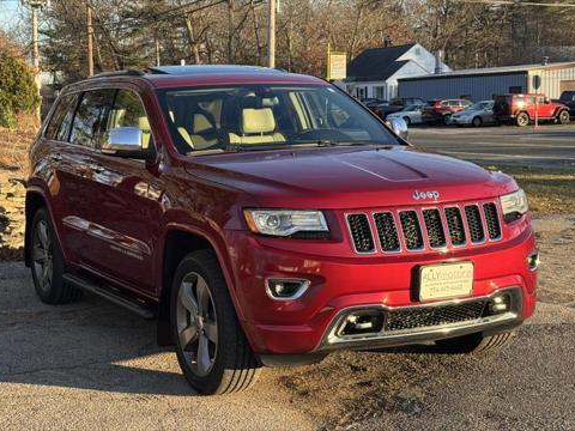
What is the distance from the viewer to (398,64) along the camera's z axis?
7377 cm

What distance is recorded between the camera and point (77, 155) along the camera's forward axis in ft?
20.8

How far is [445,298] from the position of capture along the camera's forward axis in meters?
4.31

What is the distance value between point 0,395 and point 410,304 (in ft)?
7.91

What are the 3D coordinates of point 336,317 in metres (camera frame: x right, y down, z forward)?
(0.24, 0.51, 4.13)

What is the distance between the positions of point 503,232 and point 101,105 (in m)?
3.30

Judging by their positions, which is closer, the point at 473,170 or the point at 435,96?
the point at 473,170

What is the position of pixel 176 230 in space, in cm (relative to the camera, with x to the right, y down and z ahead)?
(-65, 9, 483)

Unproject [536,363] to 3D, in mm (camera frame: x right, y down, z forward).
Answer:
(1555, 927, 5278)

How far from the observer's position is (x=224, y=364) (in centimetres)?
445

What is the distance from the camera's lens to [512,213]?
4.77 m

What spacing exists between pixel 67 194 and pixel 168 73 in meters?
1.31

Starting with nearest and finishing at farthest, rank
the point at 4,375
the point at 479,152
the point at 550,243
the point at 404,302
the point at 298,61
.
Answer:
the point at 404,302 < the point at 4,375 < the point at 550,243 < the point at 479,152 < the point at 298,61

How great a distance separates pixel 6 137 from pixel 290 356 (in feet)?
69.2

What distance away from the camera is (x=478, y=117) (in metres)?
46.1

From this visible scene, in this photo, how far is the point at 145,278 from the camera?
17.3ft

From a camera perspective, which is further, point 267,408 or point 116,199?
point 116,199

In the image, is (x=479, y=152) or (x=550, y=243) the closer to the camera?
(x=550, y=243)

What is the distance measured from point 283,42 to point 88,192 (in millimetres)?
74870

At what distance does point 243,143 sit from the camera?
211 inches

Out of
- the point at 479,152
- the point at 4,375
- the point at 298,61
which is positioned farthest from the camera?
the point at 298,61

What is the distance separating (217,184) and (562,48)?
8080 centimetres

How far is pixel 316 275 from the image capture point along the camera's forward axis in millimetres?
4091
